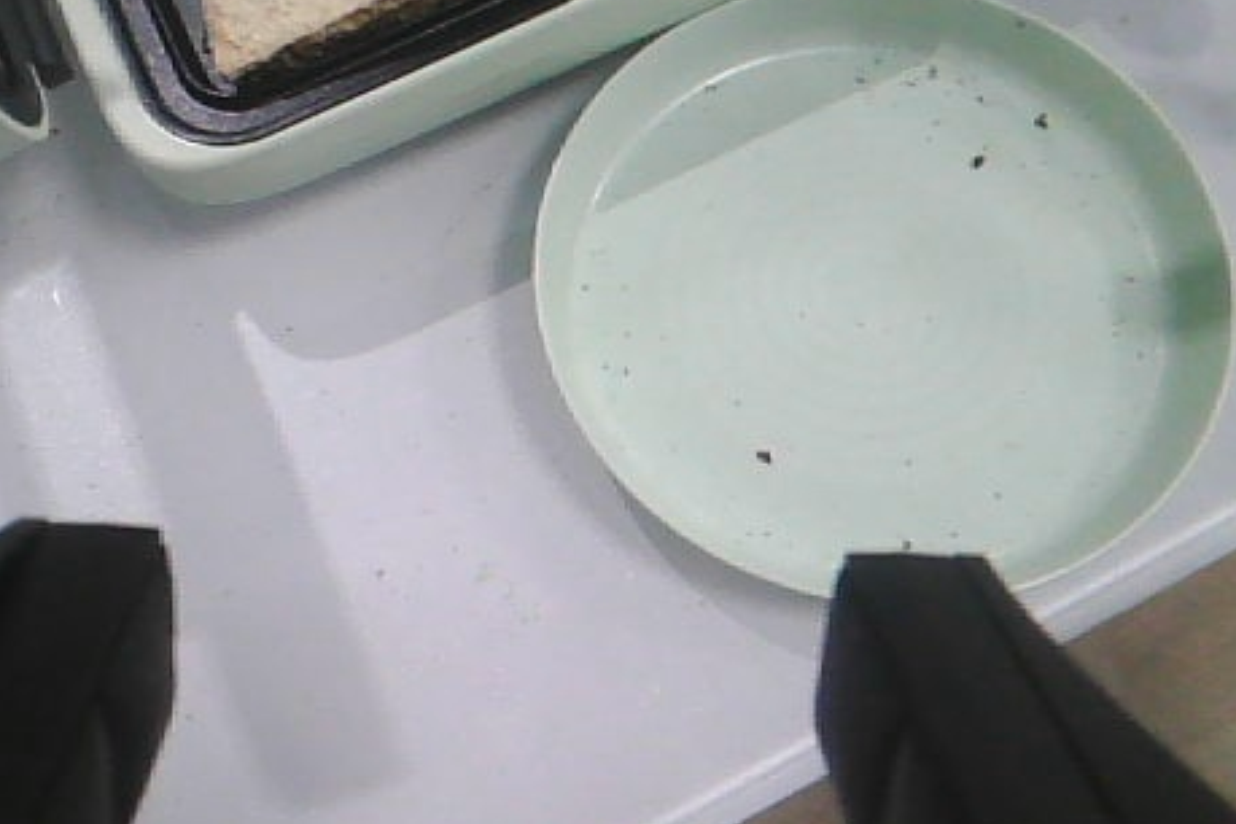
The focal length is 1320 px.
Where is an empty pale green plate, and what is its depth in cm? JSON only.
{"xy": [887, 281], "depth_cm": 37.2}
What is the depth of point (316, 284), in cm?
38.9
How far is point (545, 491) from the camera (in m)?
0.362
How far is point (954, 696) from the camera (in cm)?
8.9
